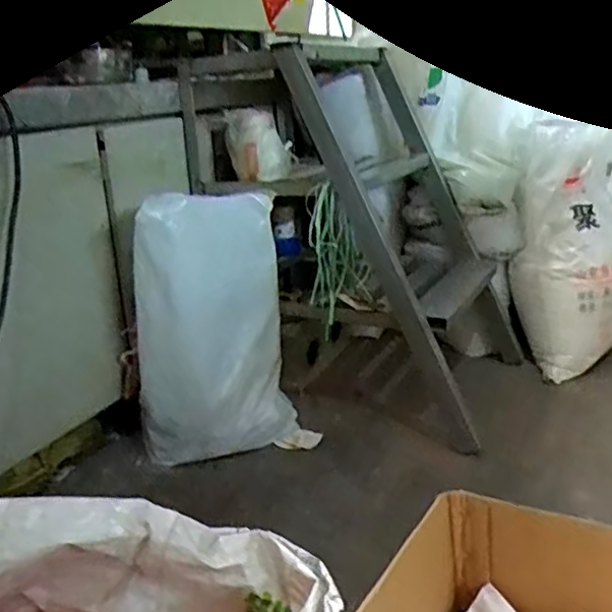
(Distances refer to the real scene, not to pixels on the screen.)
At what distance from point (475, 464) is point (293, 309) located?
555 mm

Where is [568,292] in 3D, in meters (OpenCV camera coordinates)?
(0.690, -0.036, 1.676)

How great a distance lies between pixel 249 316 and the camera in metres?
1.392

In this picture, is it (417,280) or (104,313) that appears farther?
(417,280)

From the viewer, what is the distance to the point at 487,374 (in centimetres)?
172.2

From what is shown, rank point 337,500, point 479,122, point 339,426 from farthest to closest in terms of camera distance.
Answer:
1. point 479,122
2. point 339,426
3. point 337,500

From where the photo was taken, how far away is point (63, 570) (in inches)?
29.69

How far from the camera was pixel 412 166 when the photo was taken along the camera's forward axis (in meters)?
1.793

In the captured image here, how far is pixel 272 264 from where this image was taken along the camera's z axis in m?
1.430

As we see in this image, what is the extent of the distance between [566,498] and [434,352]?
1.369ft

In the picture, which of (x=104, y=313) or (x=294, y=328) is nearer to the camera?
(x=104, y=313)

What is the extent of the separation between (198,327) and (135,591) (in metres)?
0.646

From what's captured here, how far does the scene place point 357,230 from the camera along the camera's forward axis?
56.86 inches

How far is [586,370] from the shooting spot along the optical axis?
172.4cm

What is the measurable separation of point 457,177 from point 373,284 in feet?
1.606

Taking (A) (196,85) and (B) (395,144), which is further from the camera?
(B) (395,144)

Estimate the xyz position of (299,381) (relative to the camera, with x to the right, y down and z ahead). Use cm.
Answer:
(-1.7, 19.7, 166.2)

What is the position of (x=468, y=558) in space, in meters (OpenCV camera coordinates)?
(0.211, 0.329, 0.831)

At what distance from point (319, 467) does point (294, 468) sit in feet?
0.195

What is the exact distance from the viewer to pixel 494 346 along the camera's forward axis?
71.37 inches

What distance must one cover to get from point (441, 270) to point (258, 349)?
0.636 meters

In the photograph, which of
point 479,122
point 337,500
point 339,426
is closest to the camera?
point 337,500

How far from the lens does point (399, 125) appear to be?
1772 mm
